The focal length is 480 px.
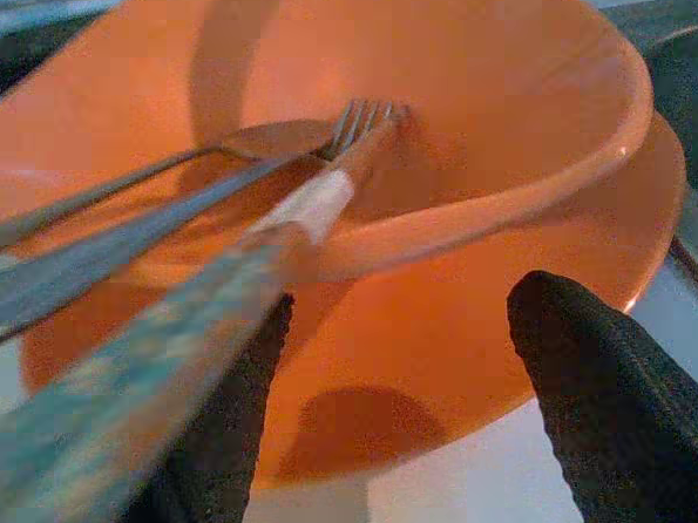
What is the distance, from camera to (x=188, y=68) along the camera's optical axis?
203mm

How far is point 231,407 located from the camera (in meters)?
0.07

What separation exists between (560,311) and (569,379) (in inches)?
0.47

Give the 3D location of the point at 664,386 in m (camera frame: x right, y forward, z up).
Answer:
(0.042, 0.062, -0.017)

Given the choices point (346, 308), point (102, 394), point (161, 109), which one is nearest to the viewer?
point (102, 394)

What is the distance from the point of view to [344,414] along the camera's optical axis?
0.416ft

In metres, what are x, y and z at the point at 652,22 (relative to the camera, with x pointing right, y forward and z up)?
(0.195, 0.300, 0.154)

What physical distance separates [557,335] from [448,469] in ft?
0.20

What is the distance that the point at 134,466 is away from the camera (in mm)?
54

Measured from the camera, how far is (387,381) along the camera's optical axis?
134 mm

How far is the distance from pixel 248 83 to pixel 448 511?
0.18 meters

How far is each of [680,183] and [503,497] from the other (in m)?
0.12

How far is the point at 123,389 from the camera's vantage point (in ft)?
0.19

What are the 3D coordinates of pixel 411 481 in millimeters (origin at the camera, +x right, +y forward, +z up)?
(16, 124, -58)

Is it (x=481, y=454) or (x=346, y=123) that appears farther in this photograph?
(x=346, y=123)

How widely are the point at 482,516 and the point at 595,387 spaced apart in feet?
0.21

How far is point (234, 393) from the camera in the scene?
0.07 m

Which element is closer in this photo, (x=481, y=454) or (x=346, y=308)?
(x=481, y=454)

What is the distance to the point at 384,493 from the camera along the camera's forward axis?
0.403 ft

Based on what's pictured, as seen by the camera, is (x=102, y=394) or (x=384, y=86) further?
(x=384, y=86)

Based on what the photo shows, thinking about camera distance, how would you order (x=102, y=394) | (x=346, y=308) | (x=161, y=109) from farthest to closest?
(x=161, y=109) → (x=346, y=308) → (x=102, y=394)

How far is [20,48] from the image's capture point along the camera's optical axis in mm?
304
